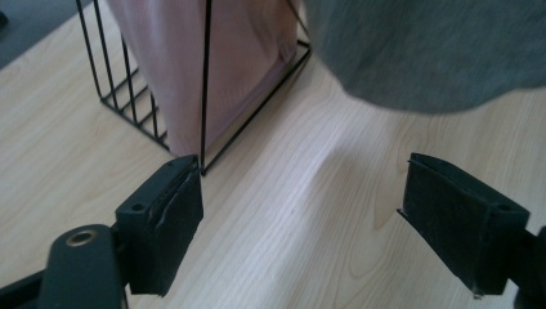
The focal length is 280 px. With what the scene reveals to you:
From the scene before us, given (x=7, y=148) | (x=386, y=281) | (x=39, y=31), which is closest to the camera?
(x=386, y=281)

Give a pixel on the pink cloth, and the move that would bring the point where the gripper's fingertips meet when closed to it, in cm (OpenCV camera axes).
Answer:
[241, 58], offset (-3.5, -8.4, 10.9)

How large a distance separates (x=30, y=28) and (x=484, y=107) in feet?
5.899

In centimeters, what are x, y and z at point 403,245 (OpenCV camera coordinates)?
(10.2, 7.1, 21.8)

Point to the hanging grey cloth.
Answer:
(437, 52)

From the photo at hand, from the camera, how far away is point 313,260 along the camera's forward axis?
0.219 metres

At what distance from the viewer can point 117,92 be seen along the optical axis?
1.036ft

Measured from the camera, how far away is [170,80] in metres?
0.179

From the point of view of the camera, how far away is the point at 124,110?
11.92 inches

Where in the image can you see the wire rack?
(206, 77)

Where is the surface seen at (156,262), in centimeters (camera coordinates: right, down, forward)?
(-2.9, 2.7, 7.0)

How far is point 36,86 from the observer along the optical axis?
33.1cm

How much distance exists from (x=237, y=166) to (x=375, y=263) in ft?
0.464

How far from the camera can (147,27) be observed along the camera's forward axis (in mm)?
151

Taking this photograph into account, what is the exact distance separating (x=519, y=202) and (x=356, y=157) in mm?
135

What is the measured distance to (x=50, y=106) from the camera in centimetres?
31.5

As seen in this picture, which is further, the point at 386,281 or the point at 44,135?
the point at 44,135

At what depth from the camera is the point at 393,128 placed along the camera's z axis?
26.5cm

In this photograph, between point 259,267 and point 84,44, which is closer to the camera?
point 259,267

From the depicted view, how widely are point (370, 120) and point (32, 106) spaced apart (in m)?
0.373
